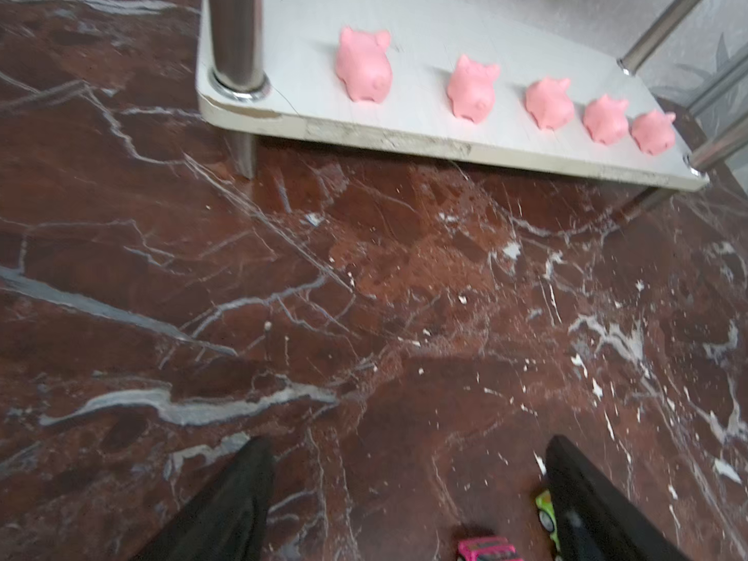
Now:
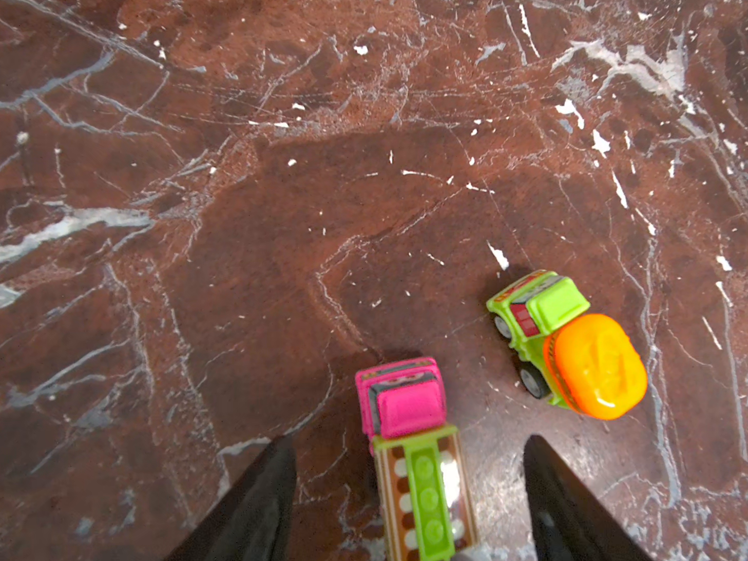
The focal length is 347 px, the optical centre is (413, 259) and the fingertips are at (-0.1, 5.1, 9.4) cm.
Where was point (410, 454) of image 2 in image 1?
out of view
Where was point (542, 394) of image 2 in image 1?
out of view
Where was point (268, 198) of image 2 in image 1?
[406, 395]
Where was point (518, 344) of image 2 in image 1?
[556, 536]
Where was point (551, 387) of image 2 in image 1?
out of view
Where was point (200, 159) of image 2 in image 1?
[369, 359]
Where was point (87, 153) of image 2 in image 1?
[304, 343]
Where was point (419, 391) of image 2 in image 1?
out of view
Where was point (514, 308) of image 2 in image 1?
[554, 507]
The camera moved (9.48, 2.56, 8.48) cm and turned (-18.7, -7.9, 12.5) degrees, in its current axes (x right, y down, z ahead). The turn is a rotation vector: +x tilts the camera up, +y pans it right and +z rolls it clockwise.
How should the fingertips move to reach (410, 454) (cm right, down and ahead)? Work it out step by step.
In image 1: out of view, so can't triangulate
Estimated depth ≈ 9.7 cm
Right of the camera ≈ -0.1 cm
Down from the camera ≈ 5.1 cm
Offset = (right, down, depth) − fingertips = (-0.1, 5.1, 9.7) − (-0.1, 5.1, 9.4) = (0.0, 0.0, 0.3) cm
Between the fingers? yes
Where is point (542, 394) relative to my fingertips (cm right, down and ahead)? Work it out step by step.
In image 1: out of view, so can't triangulate
Estimated depth ≈ 13.1 cm
Right of the camera ≈ 4.9 cm
Down from the camera ≈ 4.8 cm
Offset = (right, down, depth) − fingertips = (4.9, 4.8, 13.1) − (-0.1, 5.1, 9.4) = (5.0, -0.3, 3.7) cm
Between the fingers? no
